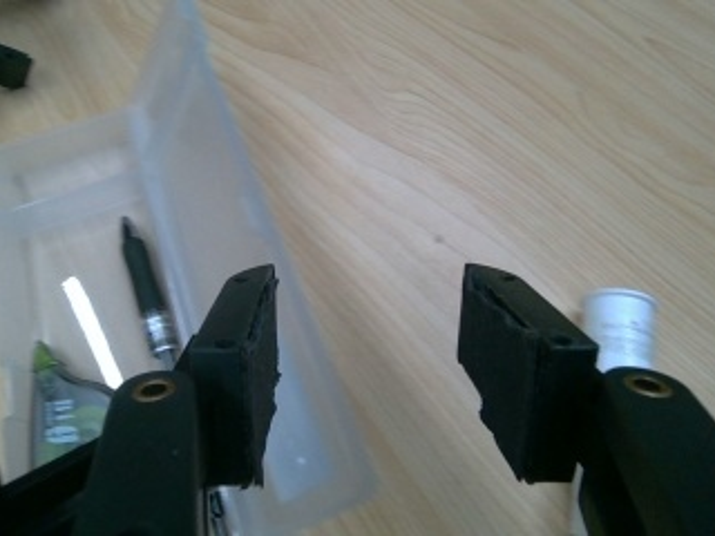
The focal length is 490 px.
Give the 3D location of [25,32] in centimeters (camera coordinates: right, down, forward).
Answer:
(-21.0, -14.9, 29.2)

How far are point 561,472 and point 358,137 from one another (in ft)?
0.675

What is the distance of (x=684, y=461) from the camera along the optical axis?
0.184 ft

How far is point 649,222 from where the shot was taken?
23.1 centimetres

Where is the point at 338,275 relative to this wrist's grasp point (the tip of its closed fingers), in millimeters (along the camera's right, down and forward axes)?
(-11, -3, 105)

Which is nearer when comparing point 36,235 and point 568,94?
point 36,235

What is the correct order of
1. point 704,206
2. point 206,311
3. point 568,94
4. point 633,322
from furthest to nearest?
point 568,94
point 704,206
point 206,311
point 633,322

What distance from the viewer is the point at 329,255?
0.731ft

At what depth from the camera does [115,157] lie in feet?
0.812

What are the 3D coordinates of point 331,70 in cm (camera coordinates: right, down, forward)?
(-1.5, -11.3, 27.6)

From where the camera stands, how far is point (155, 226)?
0.751 feet

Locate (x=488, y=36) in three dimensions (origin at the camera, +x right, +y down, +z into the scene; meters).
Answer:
(0.076, -0.135, 0.288)

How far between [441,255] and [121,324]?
14.5 centimetres

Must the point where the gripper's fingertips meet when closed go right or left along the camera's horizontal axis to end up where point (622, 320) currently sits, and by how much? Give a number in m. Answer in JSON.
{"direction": "right", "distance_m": 0.095}

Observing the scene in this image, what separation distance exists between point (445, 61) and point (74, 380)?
248 millimetres

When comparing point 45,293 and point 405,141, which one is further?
point 405,141

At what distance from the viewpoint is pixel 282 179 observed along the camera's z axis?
24.1 cm

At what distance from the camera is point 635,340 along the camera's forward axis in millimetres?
180

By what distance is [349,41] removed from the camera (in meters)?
0.286

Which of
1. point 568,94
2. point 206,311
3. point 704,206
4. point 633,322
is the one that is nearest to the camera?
point 633,322

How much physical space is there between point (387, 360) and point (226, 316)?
0.427 feet

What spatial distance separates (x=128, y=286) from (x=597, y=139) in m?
0.241

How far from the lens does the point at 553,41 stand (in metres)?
0.286

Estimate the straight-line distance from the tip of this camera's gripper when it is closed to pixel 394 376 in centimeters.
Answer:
9.4

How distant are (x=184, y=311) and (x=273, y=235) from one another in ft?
0.175

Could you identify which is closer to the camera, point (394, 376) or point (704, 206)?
point (394, 376)

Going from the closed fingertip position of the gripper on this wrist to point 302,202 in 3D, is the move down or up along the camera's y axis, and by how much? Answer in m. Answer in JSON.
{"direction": "up", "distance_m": 0.039}
